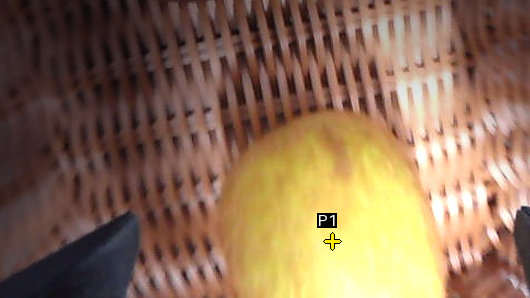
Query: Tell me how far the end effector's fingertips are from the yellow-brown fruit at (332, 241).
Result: It measures 0.5cm.
